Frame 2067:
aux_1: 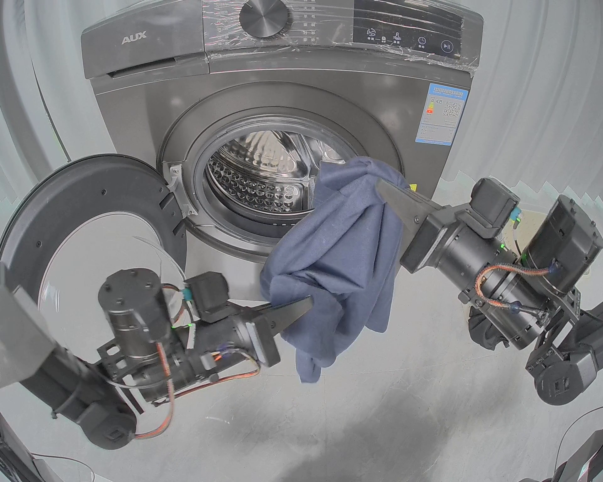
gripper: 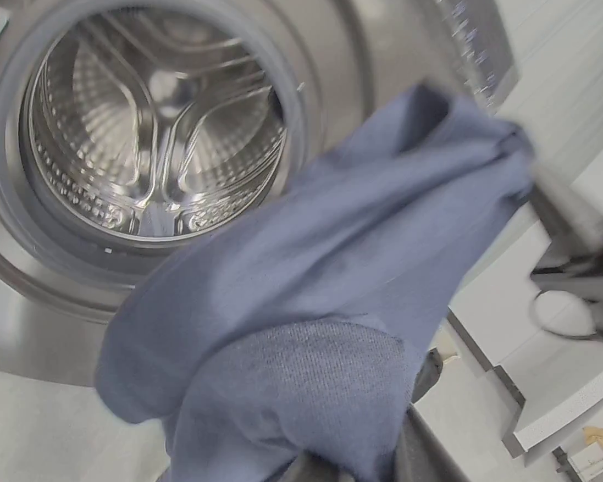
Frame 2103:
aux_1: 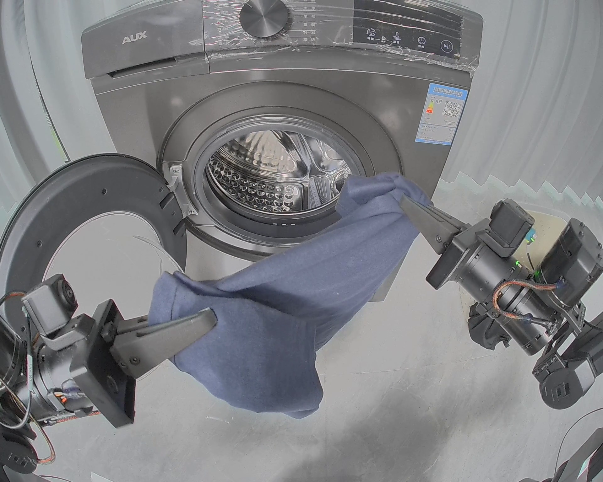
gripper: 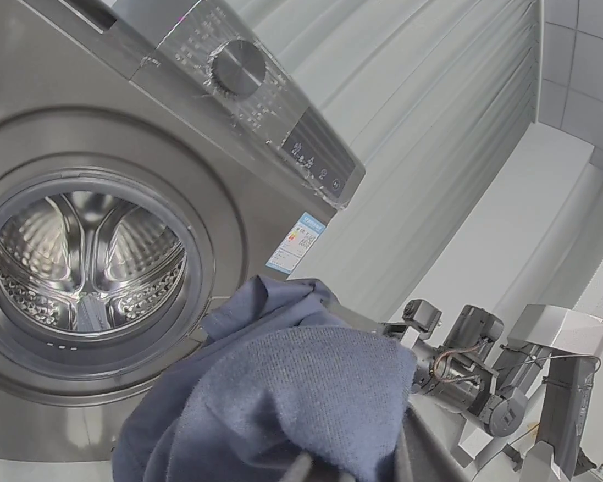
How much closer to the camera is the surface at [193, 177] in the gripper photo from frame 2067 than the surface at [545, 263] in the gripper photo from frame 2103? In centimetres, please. 140.2 cm
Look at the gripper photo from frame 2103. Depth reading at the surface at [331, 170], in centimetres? 45.1 cm
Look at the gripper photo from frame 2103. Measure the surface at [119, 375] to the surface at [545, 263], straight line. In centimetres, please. 296.4 cm
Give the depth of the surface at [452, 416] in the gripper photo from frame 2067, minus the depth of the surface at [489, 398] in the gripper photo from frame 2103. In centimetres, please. 87.5 cm
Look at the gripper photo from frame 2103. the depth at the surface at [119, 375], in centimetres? 42.5 cm
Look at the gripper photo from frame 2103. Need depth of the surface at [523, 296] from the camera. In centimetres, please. 202.7 cm
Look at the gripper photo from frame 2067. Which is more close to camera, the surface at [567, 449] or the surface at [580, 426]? the surface at [580, 426]
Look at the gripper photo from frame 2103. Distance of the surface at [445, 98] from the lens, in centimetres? 130.4 cm
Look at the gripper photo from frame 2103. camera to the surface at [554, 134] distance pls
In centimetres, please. 213.9 cm
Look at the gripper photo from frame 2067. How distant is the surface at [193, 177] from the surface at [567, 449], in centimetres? 302.5 cm
